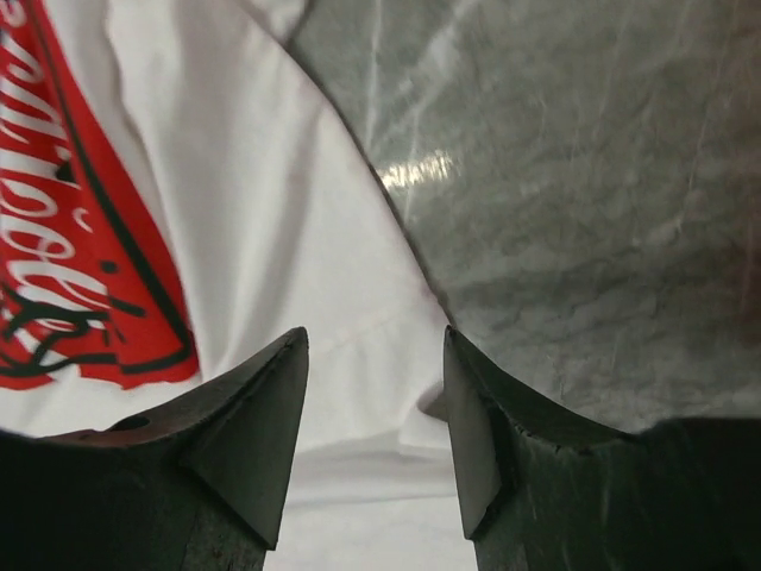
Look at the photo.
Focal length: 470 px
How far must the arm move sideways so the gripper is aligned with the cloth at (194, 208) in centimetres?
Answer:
left: 9.2 cm
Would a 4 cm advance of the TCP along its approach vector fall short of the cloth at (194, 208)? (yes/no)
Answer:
yes
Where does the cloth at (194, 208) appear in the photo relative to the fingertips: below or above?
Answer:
above
